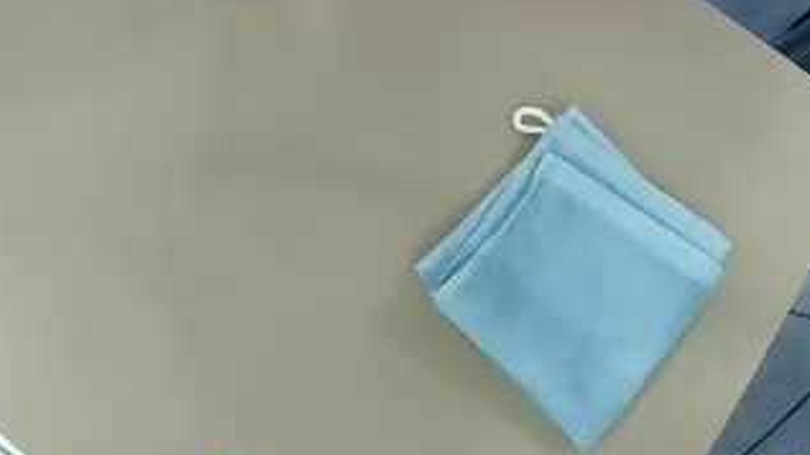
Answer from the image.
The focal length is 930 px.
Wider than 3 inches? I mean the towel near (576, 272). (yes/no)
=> Yes.
